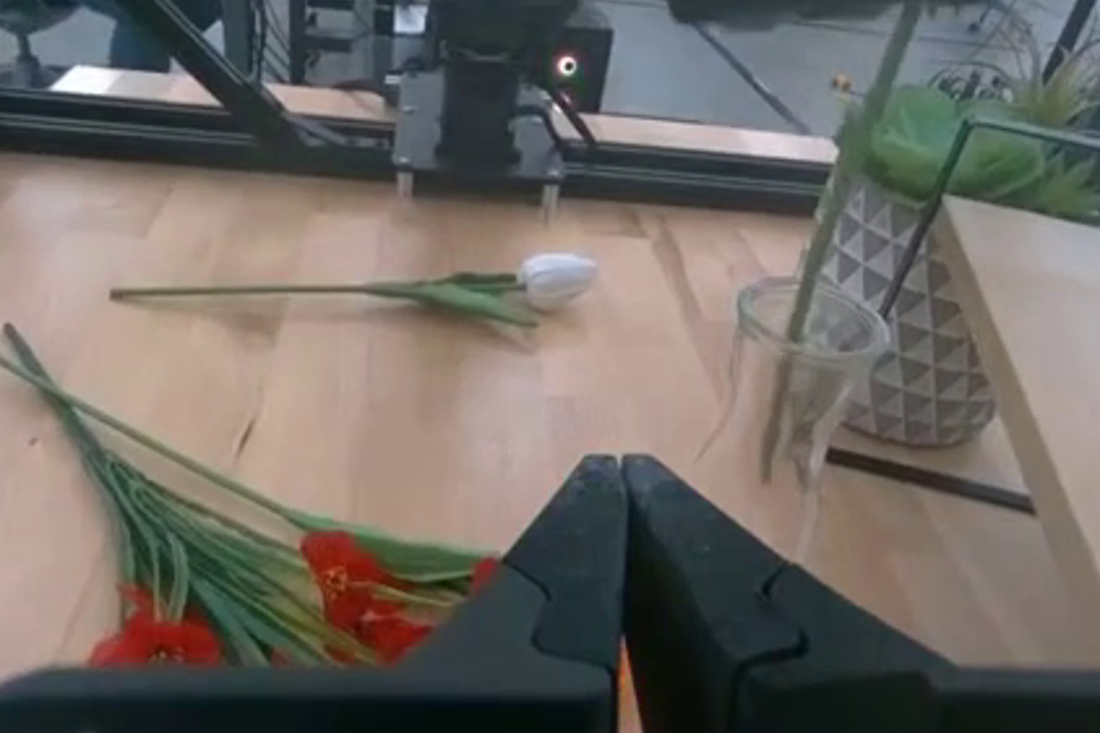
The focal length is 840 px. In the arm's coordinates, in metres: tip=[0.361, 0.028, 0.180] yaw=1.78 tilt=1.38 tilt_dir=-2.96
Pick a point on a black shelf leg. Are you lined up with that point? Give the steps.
Black shelf leg: at (921, 238)
Where the gripper would land if lowered vertically: below the image
Error right in the image ≈ 0.162 m
Error up in the image ≈ 0.254 m
Image right, in the arm's axes = (cos(yaw), sin(yaw)) = (cos(1.78), sin(1.78)) = (-0.208, 0.978)
Image up, in the arm's axes = (-sin(yaw), cos(yaw)) = (-0.978, -0.208)
Move = error right × image right + error up × image up = 0.162 × (-0.208, 0.978) + 0.254 × (-0.978, -0.208) = (-0.282, 0.106) m
Goal = tip + move = (0.361, 0.028) + (-0.282, 0.106) = (0.079, 0.134) m
Length of the move = √((-0.282)² + 0.106²) = 0.301 m
Lined up (within 0.02 m)? 0.301 ≥ 0.02, so no
